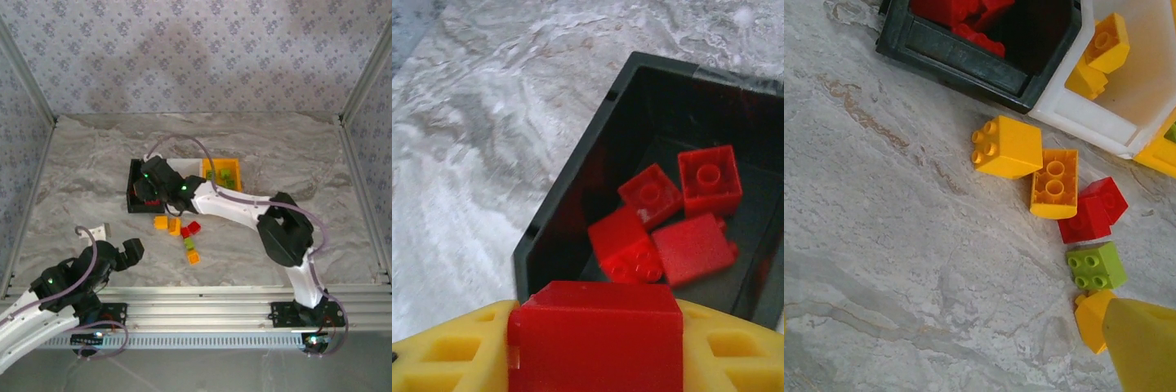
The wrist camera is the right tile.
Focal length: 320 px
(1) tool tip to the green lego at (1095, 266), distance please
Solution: Approx. 0.187 m
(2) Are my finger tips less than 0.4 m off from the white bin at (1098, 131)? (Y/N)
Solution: Y
